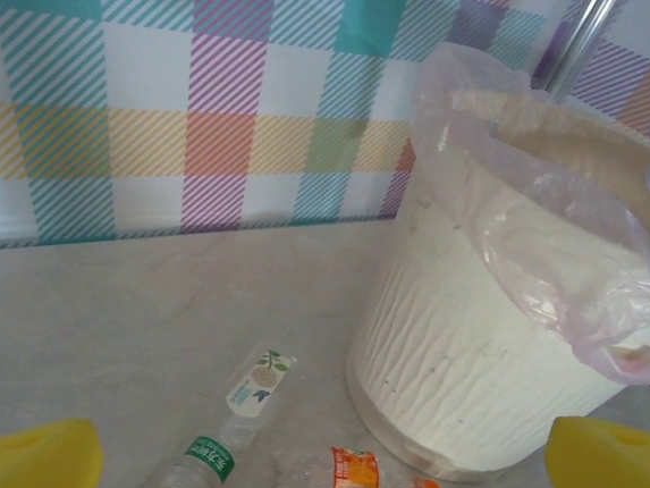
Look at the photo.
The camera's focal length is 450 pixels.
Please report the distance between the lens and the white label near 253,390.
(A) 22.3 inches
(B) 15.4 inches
(B) 15.4 inches
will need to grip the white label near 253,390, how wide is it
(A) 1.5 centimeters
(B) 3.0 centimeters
(B) 3.0 centimeters
